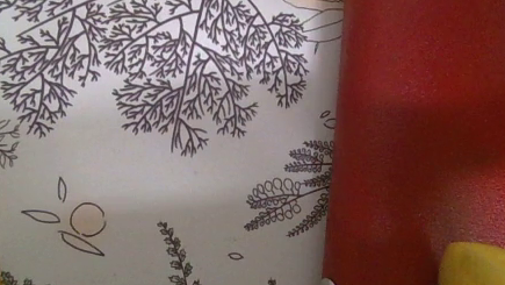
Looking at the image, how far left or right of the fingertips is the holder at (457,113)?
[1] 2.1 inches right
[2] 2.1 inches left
[1]

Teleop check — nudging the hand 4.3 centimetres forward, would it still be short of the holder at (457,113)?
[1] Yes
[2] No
[2]

